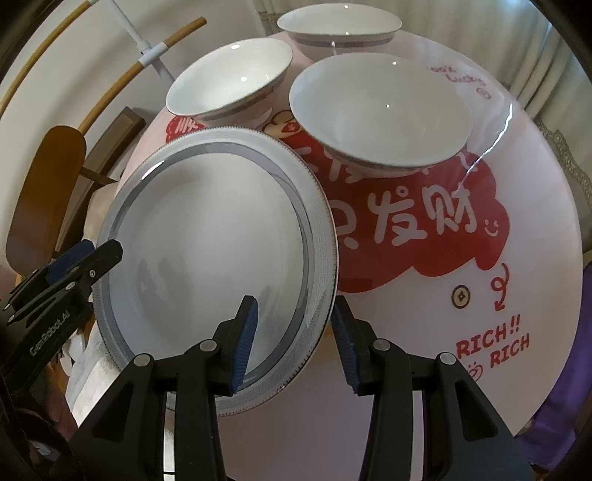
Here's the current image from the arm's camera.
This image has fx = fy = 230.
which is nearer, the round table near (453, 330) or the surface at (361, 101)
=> the round table near (453, 330)
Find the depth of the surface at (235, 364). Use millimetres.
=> 72mm
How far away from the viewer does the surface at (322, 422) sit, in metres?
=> 0.12m
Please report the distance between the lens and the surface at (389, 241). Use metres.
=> 0.15m
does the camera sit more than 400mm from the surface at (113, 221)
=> no
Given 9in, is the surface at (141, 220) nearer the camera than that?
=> yes
